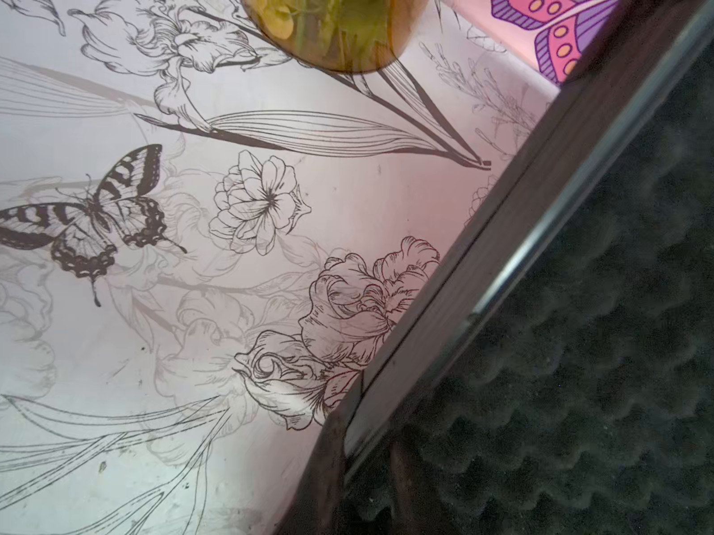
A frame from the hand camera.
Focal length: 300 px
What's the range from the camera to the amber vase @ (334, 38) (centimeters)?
Looks like 20.8 centimeters.
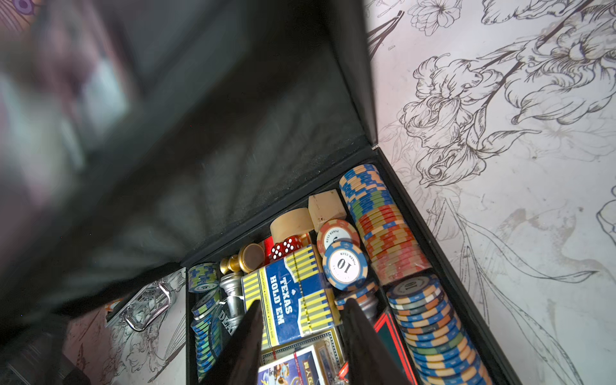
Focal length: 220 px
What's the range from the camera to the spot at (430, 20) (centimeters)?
Looks like 25.9 centimeters.
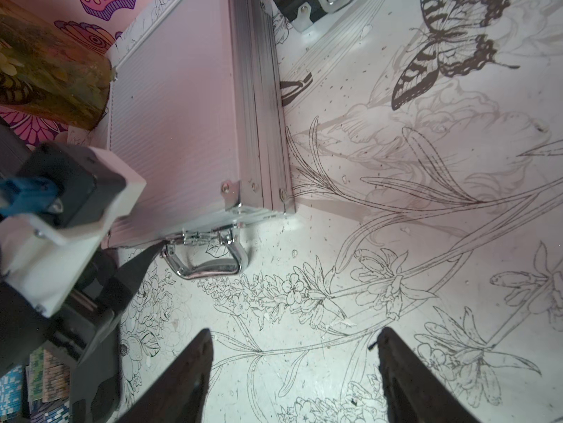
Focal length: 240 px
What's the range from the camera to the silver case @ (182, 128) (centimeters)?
Looks like 20.9 centimeters.
